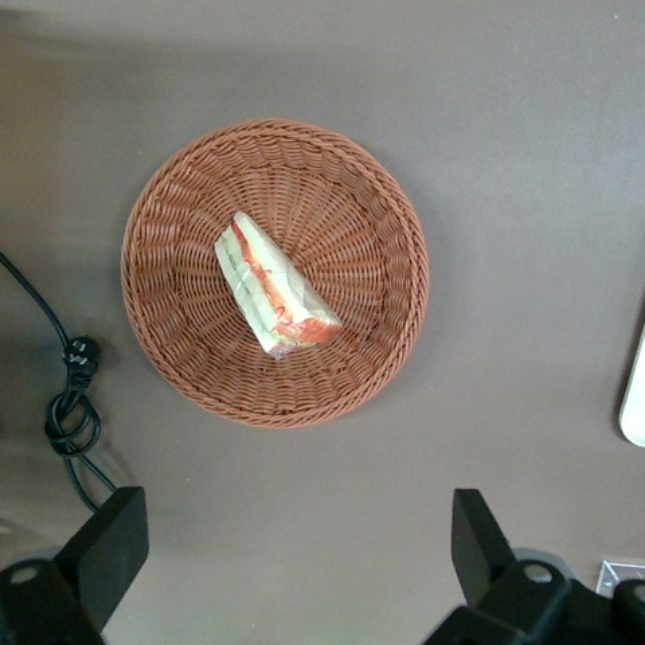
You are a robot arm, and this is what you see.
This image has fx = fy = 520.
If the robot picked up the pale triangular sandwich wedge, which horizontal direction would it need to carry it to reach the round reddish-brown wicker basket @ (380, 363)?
right

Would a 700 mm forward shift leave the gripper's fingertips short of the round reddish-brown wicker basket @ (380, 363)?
Nope

